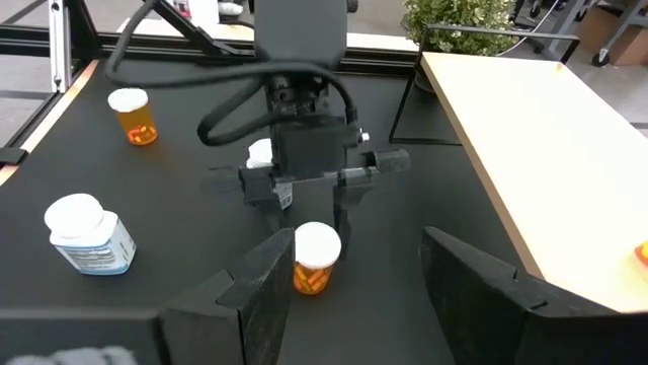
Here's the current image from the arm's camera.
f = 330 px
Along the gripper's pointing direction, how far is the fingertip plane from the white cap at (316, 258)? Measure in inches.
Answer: 6.0 inches
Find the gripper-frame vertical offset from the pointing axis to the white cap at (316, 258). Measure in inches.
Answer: 4.2 inches down
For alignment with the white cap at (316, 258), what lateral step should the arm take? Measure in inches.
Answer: 0.7 inches left
